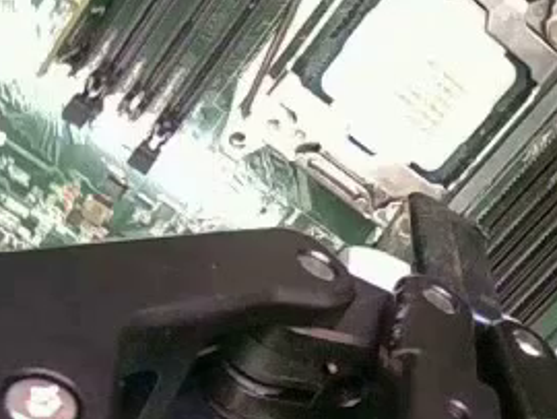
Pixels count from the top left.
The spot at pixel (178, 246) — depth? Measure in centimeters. ~10.4 centimeters
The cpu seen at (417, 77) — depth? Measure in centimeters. ~22.9 centimeters
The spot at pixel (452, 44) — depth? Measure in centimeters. ~22.5 centimeters
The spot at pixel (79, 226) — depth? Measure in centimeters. ~26.1 centimeters
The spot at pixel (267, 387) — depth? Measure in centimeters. ~10.8 centimeters
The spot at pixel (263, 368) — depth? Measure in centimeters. ~10.7 centimeters
